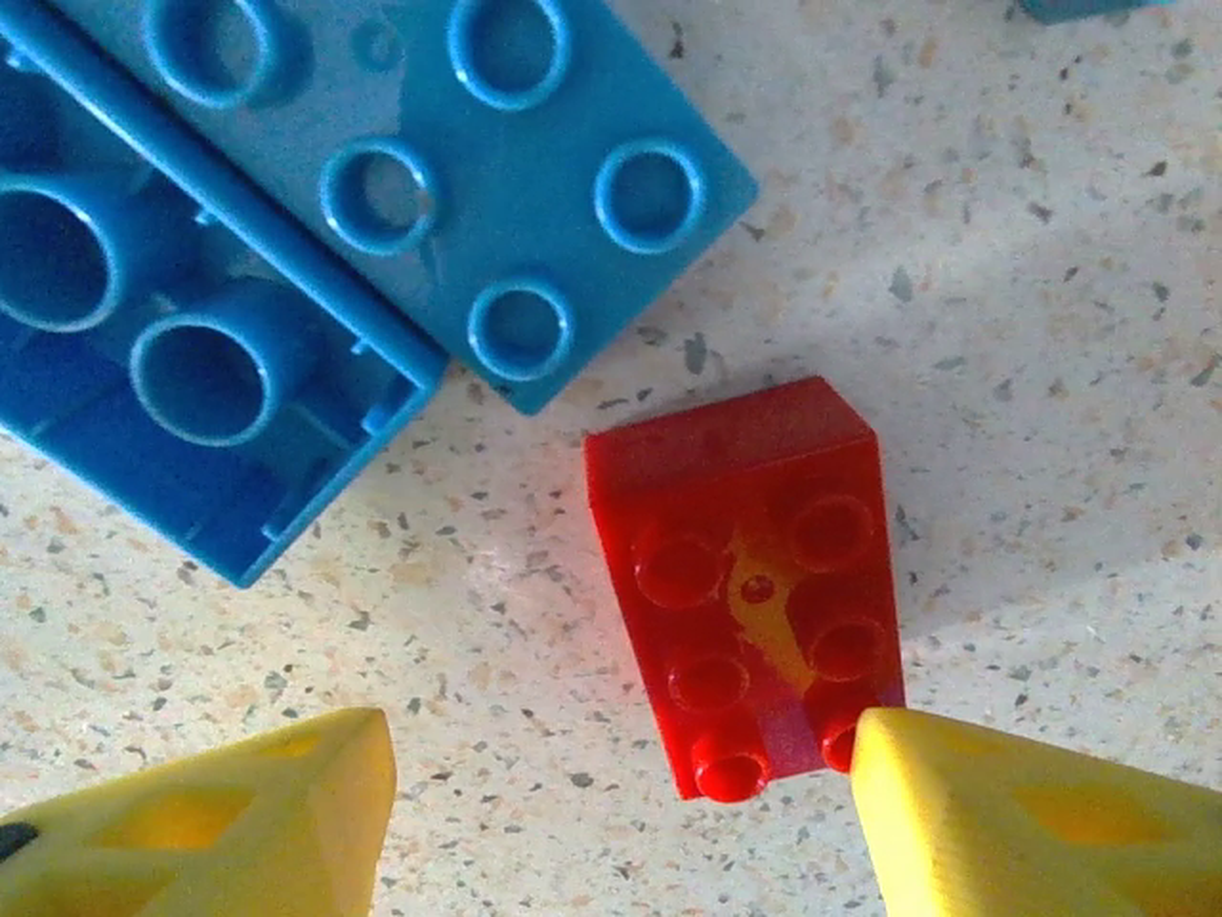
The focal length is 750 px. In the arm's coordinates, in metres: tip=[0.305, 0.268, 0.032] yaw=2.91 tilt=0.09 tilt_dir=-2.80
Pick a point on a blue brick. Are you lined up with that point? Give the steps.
Blue brick: pixel (503, 163)
Where the gripper would land: (613, 643)
Offset right in the picture ~ -0.010 m
Offset up in the picture ~ 0.068 m
Picture right, in the arm's axes = (cos(yaw), sin(yaw)) = (cos(2.91), sin(2.91)) = (-0.973, 0.230)
Picture up, in the arm's axes = (-sin(yaw), cos(yaw)) = (-0.230, -0.973)
Move = offset right * picture right + offset up * picture up = -0.010 * (-0.973, 0.230) + 0.068 * (-0.230, -0.973) = (-0.006, -0.068) m
Goal = tip + move = (0.305, 0.268) + (-0.006, -0.068) = (0.299, 0.200) m
Length of the move = sqrt((-0.006)**2 + (-0.068)**2) = 0.068 m
Lined up (within 0.02 m)? 0.068 >= 0.02, so no
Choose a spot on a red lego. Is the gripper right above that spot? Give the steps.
Red lego: pixel (739, 511)
Where the gripper would land: (613, 643)
Offset right in the picture ~ 0.013 m
Offset up in the picture ~ 0.031 m
Picture right, in the arm's axes = (cos(yaw), sin(yaw)) = (cos(2.91), sin(2.91)) = (-0.973, 0.230)
Picture up, in the arm's axes = (-sin(yaw), cos(yaw)) = (-0.230, -0.973)
Move = offset right * picture right + offset up * picture up = 0.013 * (-0.973, 0.230) + 0.031 * (-0.230, -0.973) = (-0.020, -0.027) m
Goal = tip + move = (0.305, 0.268) + (-0.020, -0.027) = (0.285, 0.241) m
Length of the move = sqrt((-0.020)**2 + (-0.027)**2) = 0.034 m
Lined up (within 0.02 m)? 0.034 >= 0.02, so no
